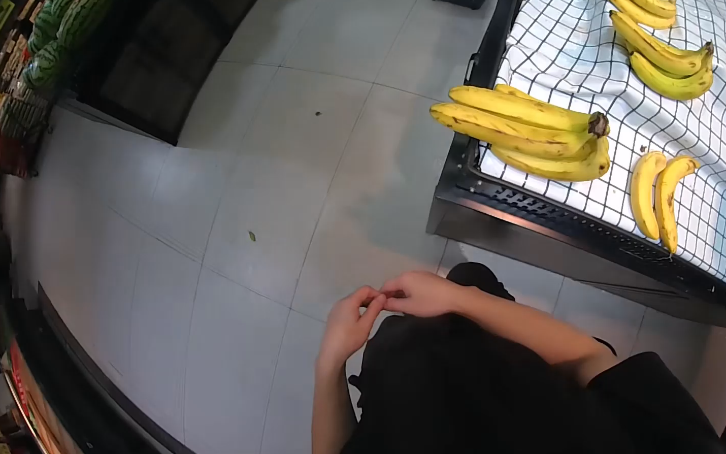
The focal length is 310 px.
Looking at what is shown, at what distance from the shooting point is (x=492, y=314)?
0.359 m

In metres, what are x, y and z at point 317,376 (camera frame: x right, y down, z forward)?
(-0.070, 0.206, 0.399)

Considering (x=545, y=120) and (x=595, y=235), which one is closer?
(x=545, y=120)

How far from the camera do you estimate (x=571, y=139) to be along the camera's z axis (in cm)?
34.2

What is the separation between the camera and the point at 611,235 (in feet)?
1.512

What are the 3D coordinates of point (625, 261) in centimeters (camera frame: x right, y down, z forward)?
(54.5, 7.0, 48.1)

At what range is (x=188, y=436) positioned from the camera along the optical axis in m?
1.439

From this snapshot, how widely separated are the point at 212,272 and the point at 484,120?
156.2 cm

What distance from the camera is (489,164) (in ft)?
1.460

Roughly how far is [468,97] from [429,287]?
0.282 metres

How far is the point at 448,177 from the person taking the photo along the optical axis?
1.830ft

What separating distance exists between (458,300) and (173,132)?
6.453 ft

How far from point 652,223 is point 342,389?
0.579 m

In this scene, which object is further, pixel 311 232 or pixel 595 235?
pixel 311 232

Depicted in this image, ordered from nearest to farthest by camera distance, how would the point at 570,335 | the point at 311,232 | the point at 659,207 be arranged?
the point at 570,335
the point at 659,207
the point at 311,232

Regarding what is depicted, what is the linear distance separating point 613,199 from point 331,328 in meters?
0.505

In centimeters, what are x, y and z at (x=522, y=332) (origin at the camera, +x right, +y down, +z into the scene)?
(19.0, 12.9, 32.7)

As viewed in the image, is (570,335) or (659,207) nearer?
(570,335)

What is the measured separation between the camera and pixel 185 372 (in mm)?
1480

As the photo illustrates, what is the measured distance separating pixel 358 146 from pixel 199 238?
3.269 feet

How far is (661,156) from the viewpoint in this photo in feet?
1.176

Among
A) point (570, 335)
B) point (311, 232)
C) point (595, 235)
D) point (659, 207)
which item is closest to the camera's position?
point (570, 335)

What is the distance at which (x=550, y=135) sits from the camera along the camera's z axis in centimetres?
36.1
